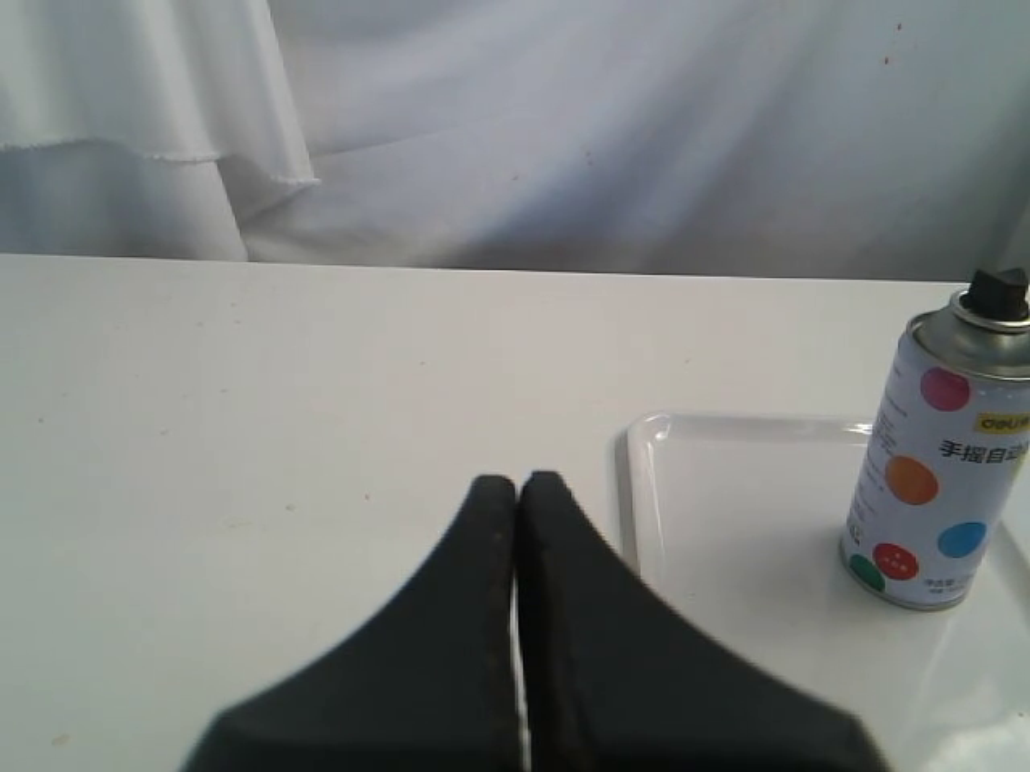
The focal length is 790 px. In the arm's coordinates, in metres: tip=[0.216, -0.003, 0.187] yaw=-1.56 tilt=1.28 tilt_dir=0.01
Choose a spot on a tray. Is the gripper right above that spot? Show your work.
Tray: pixel (742, 499)
Where the gripper would land: below the picture
Offset right in the picture ≈ 0.129 m
Offset up in the picture ≈ 0.230 m
Picture right, in the arm's axes = (cos(yaw), sin(yaw)) = (cos(-1.56), sin(-1.56)) = (0.011, -1.000)
Picture up, in the arm's axes = (-sin(yaw), cos(yaw)) = (1.000, 0.011)
Move = offset right · picture right + offset up · picture up = 0.129 · (0.011, -1.000) + 0.230 · (1.000, 0.011) = (0.231, -0.126) m
New position = tip + move = (0.216, -0.003) + (0.231, -0.126) = (0.447, -0.129) m
Distance to move = √(0.231² + (-0.126)²) = 0.263 m
Lined up (within 0.02 m)? 0.263 ≥ 0.02, so no
